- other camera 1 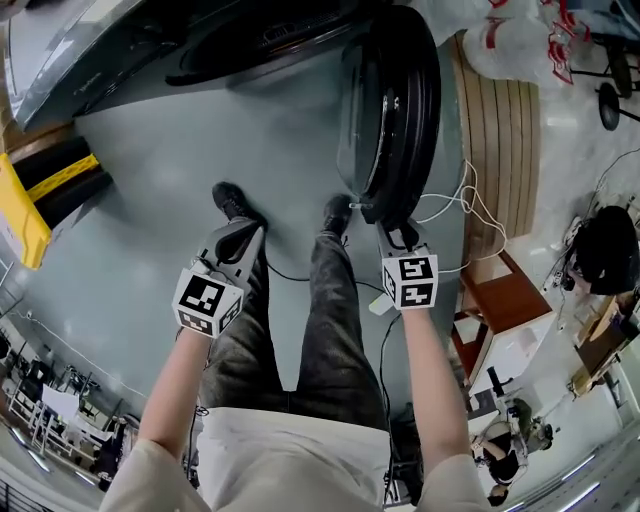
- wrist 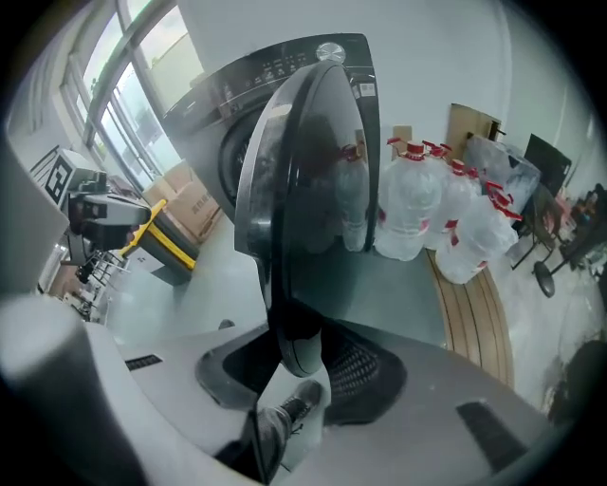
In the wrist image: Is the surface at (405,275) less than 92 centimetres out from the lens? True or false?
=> True.
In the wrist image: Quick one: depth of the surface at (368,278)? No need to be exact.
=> 67 centimetres.
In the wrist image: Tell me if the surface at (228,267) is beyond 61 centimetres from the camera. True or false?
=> True.
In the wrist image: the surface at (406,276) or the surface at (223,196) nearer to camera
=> The surface at (223,196).
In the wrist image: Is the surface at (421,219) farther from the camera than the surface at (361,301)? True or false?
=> False.
